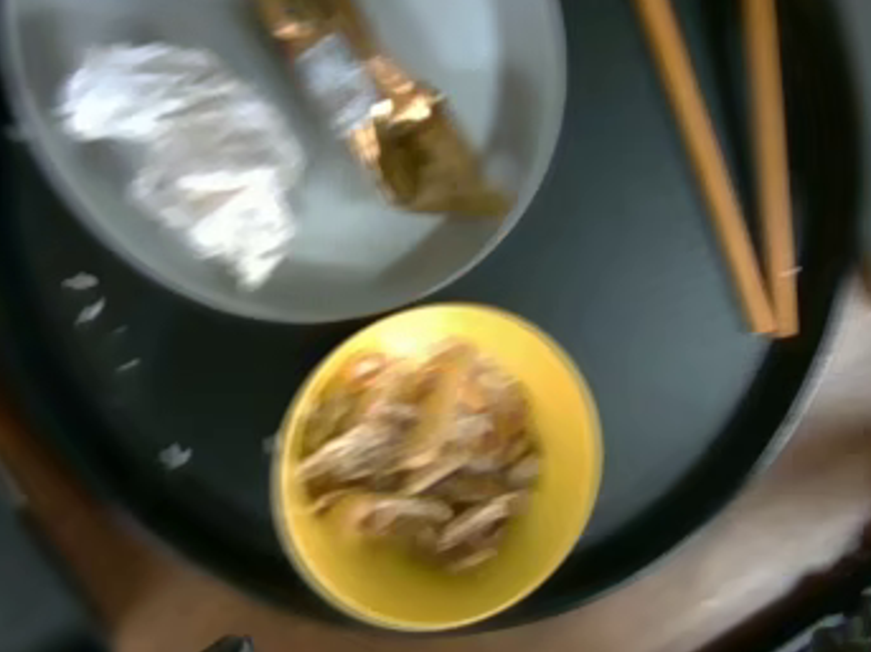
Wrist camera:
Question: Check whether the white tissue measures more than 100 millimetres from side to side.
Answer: No

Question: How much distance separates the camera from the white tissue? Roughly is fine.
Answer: Looks like 261 millimetres.

